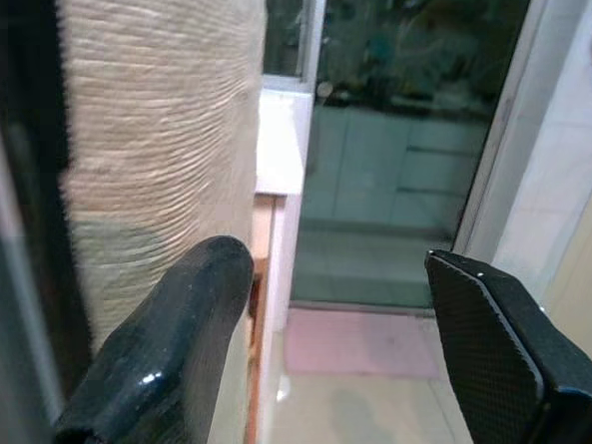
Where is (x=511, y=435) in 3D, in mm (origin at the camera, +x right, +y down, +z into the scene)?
(35, 35, 65)

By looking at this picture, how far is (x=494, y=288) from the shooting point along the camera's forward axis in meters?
0.08

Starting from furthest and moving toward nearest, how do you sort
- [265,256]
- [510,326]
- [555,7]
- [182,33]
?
[555,7] > [265,256] > [182,33] > [510,326]

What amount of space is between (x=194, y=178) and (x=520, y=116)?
4.085 feet

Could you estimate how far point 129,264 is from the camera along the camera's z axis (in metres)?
0.10

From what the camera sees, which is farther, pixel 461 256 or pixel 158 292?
pixel 461 256

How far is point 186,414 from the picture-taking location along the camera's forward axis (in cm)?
6.4

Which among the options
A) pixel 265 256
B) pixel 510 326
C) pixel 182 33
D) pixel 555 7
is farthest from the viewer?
pixel 555 7

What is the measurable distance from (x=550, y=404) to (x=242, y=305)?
0.07 m

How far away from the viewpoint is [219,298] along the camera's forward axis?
0.260 ft

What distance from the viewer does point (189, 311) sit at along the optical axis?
0.222 ft

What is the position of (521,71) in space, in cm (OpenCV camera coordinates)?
(62.0, -41.5, 110.3)

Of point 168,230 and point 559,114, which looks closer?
point 168,230

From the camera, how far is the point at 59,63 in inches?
3.01

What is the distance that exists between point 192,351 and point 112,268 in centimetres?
4.3

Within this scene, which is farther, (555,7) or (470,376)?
(555,7)

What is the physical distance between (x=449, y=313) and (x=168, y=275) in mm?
60

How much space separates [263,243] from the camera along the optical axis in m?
0.71

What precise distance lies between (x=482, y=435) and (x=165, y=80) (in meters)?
0.10

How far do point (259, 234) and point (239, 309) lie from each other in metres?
0.60

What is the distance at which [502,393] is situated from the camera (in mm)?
67

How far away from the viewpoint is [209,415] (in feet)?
0.26

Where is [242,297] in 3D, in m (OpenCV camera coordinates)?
(-0.014, 0.019, 0.103)
